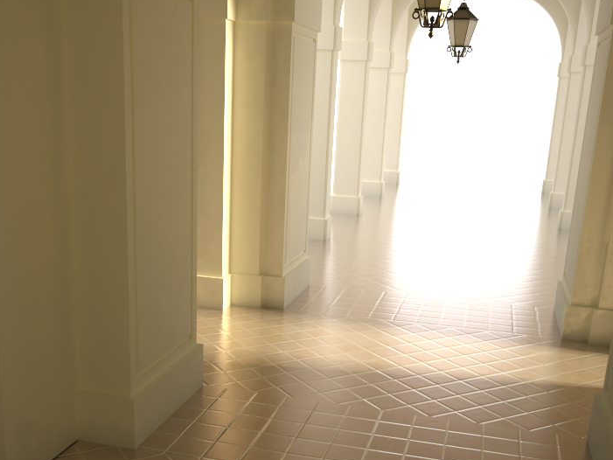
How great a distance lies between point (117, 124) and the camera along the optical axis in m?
5.50

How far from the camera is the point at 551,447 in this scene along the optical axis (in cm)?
627

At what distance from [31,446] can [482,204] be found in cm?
1825

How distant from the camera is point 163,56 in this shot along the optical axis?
6.05 meters

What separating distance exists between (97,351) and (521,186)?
23377mm

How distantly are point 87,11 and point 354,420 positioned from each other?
3890mm

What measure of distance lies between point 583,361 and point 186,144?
503 centimetres

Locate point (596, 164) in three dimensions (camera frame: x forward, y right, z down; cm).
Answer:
(906, 330, -72)

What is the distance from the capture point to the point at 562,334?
30.7 ft

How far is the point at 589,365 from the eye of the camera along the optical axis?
27.6 ft

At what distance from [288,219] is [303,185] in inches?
34.6

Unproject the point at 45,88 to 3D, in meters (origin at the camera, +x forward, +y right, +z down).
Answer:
(5.29, -1.77, -0.95)

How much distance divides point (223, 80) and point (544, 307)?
538cm

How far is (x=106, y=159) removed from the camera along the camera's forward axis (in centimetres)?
556

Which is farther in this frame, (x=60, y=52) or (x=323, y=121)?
(x=323, y=121)

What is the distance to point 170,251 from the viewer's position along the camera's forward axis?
6424mm

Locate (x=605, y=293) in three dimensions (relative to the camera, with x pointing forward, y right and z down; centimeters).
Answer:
(913, 350, 76)

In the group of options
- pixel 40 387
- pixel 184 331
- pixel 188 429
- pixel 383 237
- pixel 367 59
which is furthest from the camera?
pixel 367 59

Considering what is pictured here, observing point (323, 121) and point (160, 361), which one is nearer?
point (160, 361)

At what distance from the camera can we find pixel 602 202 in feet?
29.9

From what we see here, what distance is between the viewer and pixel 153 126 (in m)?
5.94

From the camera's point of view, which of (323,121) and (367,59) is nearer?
(323,121)

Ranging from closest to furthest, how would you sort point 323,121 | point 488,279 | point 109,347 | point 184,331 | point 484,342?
point 109,347, point 184,331, point 484,342, point 488,279, point 323,121
